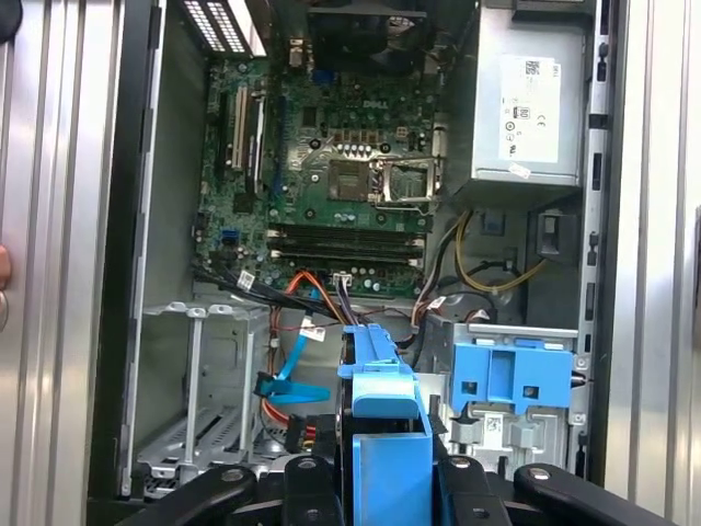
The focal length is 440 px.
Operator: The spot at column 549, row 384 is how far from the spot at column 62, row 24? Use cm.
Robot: ~62.0 cm
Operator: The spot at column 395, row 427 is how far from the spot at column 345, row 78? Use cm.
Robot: ~41.6 cm
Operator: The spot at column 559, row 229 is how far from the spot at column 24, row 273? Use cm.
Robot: ~54.8 cm
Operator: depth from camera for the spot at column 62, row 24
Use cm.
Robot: ~49.3 cm
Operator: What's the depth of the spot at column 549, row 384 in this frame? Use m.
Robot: ~0.298 m
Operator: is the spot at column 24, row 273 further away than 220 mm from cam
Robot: yep
